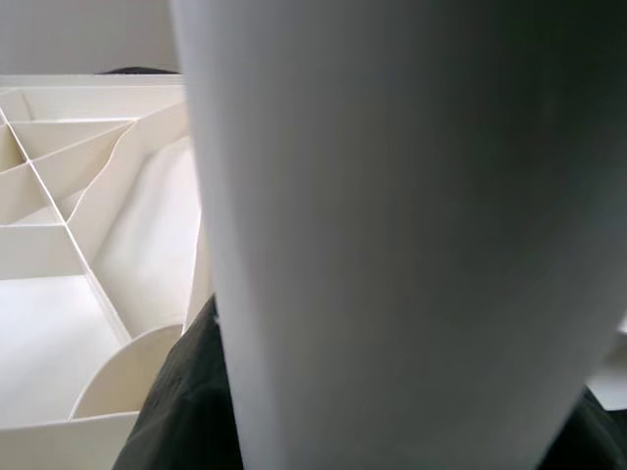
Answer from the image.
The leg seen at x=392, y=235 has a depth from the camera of 5 cm.
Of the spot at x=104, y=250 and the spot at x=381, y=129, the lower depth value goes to the spot at x=381, y=129.
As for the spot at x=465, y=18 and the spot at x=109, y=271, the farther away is the spot at x=109, y=271.
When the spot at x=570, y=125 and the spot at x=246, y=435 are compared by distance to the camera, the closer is the spot at x=570, y=125.
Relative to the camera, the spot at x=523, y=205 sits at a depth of 5 cm.
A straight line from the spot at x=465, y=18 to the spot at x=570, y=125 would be 2 cm long.
